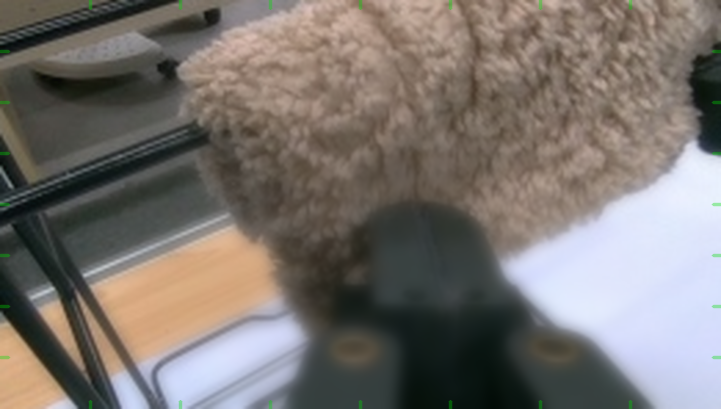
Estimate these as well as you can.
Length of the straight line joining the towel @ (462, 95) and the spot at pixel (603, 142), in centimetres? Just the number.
3.3
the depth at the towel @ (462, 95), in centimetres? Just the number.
10.1
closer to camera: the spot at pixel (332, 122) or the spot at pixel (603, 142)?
spot at pixel (332, 122)
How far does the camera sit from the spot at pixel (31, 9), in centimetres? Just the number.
115.5
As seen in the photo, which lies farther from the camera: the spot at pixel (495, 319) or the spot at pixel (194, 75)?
spot at pixel (194, 75)
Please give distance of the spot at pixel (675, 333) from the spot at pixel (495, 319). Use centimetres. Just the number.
34.9
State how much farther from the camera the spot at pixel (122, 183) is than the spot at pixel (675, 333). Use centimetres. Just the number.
105.2
